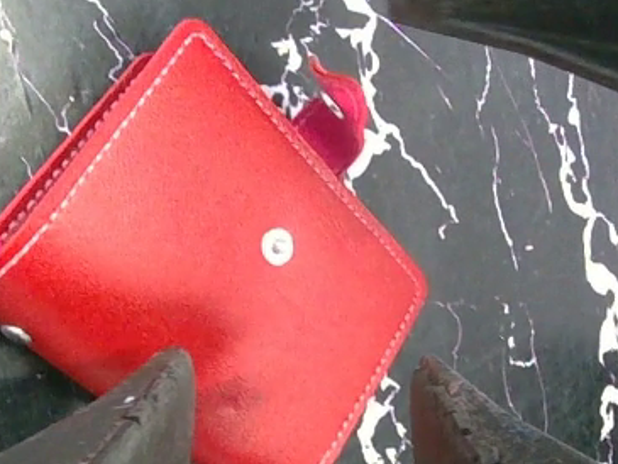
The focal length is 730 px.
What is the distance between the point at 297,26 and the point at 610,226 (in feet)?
0.585

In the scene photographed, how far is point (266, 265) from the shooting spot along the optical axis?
17.8cm

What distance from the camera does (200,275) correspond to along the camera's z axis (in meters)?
0.168

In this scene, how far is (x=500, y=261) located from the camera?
26.7cm

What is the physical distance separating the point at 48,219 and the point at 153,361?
0.124 feet

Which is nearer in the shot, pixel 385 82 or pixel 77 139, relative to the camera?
pixel 77 139

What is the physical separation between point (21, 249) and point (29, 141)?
0.029 m

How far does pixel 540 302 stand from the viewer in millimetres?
284

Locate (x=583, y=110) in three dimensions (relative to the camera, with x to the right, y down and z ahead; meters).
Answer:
(0.110, -0.048, 0.296)

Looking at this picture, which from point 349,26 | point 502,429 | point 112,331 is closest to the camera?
point 502,429

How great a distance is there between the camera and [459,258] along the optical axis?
0.254 metres

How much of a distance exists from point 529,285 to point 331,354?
11.7 cm

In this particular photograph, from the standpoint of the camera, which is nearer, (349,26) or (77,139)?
(77,139)

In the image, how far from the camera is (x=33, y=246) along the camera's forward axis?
14.7cm

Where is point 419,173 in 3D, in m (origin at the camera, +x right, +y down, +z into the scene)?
(0.036, -0.019, 0.240)

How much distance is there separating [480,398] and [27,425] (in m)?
0.105

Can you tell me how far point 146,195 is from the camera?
0.519ft

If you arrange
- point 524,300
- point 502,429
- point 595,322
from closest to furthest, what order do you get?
1. point 502,429
2. point 524,300
3. point 595,322

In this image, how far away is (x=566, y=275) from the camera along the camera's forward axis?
0.967 ft

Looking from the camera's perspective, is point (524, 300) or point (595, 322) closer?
point (524, 300)

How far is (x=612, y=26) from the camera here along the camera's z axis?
130 millimetres

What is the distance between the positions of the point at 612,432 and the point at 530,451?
0.862 ft

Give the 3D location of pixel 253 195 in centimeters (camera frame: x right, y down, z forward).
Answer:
(-1.3, -0.8, 17.4)
